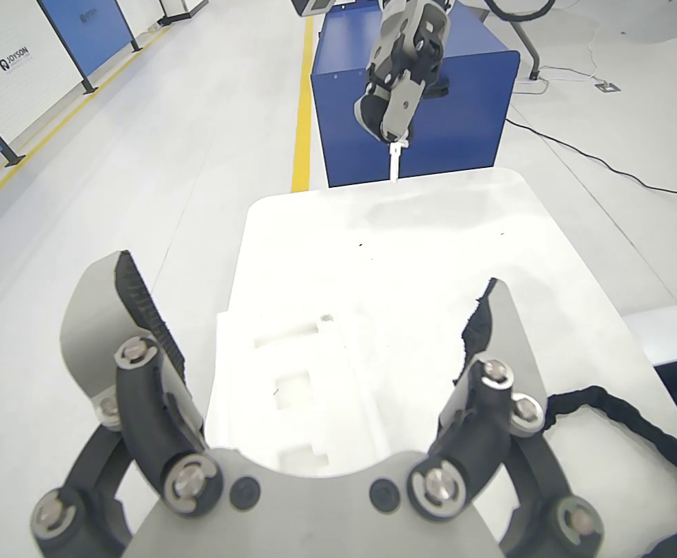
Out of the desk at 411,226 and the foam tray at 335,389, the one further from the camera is the desk.
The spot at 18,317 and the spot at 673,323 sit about 2.37 m from each other.
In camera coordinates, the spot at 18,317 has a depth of 1.41 m.
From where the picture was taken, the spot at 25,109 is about 2.62 m away.
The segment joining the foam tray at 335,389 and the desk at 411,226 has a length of 0.36 m.
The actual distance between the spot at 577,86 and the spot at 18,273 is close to 3.57 m.
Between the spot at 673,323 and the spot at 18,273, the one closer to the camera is the spot at 673,323.
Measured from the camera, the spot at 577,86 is 2.10 m away.
